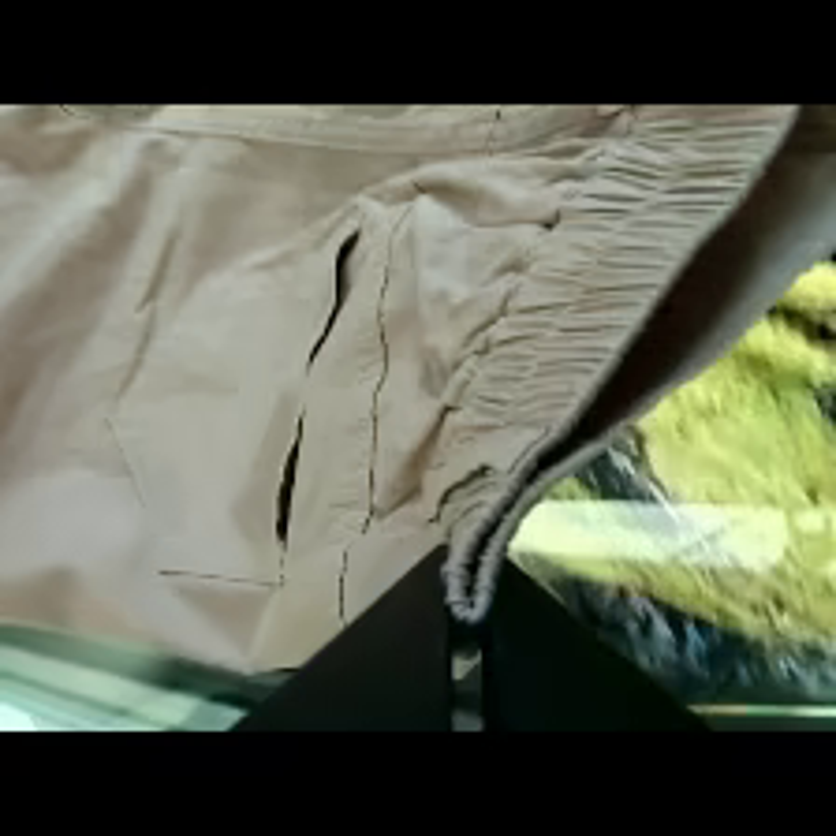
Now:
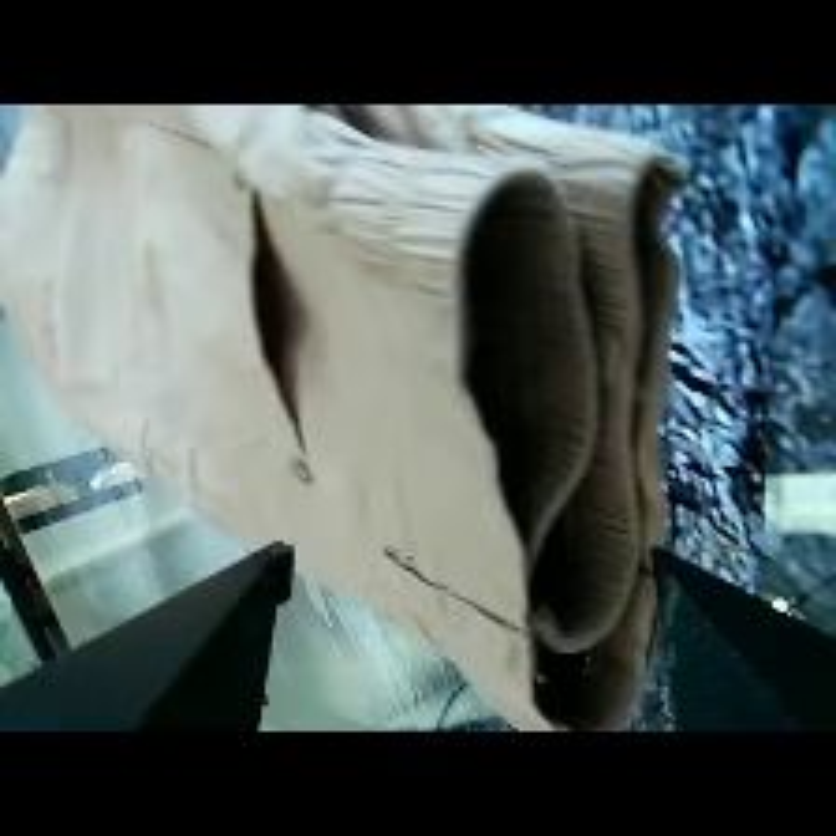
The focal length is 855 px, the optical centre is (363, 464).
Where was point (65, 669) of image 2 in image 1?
on the gripper
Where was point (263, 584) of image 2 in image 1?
on the gripper
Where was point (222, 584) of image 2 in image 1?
on the gripper
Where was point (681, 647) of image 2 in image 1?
on the gripper
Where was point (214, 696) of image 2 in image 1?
on the gripper
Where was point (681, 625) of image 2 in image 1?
on the gripper
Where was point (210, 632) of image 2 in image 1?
on the gripper
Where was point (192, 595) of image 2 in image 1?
on the gripper
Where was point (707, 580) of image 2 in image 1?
on the gripper
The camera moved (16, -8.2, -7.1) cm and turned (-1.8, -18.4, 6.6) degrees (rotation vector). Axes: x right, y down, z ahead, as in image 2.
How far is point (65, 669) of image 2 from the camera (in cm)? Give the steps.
Match in image 1: it moves with the camera, so can't triangulate
Depth by eye ≈ 11.3 cm
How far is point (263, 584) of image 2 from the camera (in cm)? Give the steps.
Match in image 1: it moves with the camera, so can't triangulate
Depth by eye ≈ 15.0 cm
